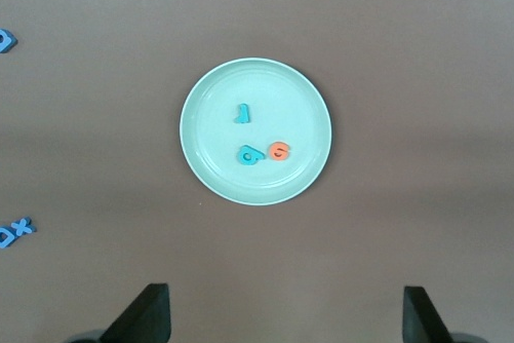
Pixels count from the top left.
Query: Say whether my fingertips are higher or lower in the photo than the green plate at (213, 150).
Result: lower
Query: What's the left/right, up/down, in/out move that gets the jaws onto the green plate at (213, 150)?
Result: left 5.0 in, up 0.6 in and forward 15.2 in
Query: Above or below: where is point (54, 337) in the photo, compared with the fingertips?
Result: below
